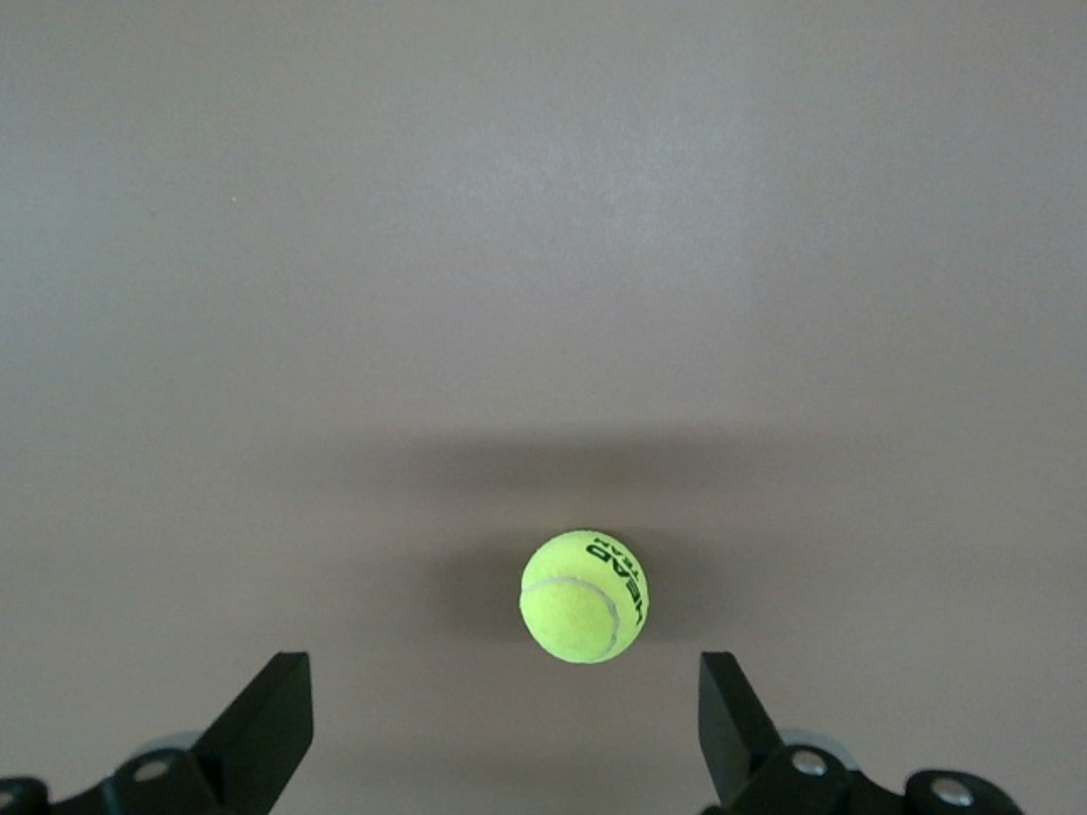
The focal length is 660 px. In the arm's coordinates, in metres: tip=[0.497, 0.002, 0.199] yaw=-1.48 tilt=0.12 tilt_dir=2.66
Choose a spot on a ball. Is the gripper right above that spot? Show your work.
Ball: pixel (585, 595)
Where the gripper would land: (554, 458)
Gap right in the image ≈ 0.017 m
Gap up in the image ≈ -0.055 m
Image right, in the arm's axes = (cos(yaw), sin(yaw)) = (cos(-1.48), sin(-1.48)) = (0.091, -0.996)
Image up, in the arm's axes = (-sin(yaw), cos(yaw)) = (0.996, 0.091)
Move = gap right × image right + gap up × image up = 0.017 × (0.091, -0.996) + (-0.055) × (0.996, 0.091) = (-0.053, -0.022) m
Goal = tip + move = (0.497, 0.002) + (-0.053, -0.022) = (0.444, -0.020) m
Length of the move = √((-0.053)² + (-0.022)²) = 0.057 m
Lined up (within 0.02 m)? 0.057 ≥ 0.02, so no
